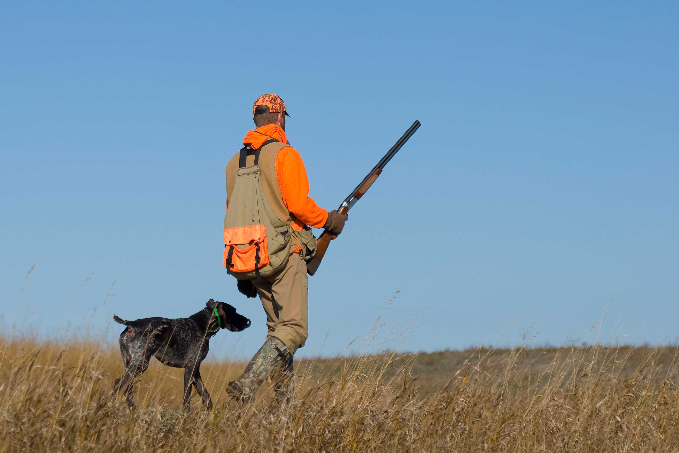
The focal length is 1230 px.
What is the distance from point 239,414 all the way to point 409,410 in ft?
4.28

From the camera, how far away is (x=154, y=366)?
61.2ft

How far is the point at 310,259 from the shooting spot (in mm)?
10586

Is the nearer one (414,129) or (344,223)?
(344,223)

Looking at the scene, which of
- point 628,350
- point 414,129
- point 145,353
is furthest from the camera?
point 628,350

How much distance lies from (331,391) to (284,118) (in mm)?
2957

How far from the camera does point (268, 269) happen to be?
971 centimetres

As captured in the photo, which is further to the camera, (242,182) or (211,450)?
(242,182)

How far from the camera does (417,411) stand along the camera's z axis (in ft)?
29.3

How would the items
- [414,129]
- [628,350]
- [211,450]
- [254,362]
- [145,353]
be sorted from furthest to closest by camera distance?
[628,350], [414,129], [145,353], [254,362], [211,450]

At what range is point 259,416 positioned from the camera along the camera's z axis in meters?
7.97

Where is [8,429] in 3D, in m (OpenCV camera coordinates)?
(-1.71, 1.05, 6.35)

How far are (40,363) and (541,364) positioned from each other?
31.5ft

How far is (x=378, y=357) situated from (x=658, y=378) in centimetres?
627

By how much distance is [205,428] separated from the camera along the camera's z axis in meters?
7.79

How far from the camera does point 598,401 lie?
11.7 metres

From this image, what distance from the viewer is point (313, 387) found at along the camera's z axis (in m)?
8.96

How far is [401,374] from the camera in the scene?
35.6ft

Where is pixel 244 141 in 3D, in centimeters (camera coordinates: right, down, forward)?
(-81, -73, 1052)

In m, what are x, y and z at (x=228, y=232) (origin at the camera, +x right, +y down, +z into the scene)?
(-0.92, 0.05, 10.20)

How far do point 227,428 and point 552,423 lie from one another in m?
3.52

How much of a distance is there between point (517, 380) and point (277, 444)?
5.99 m

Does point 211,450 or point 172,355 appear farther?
point 172,355
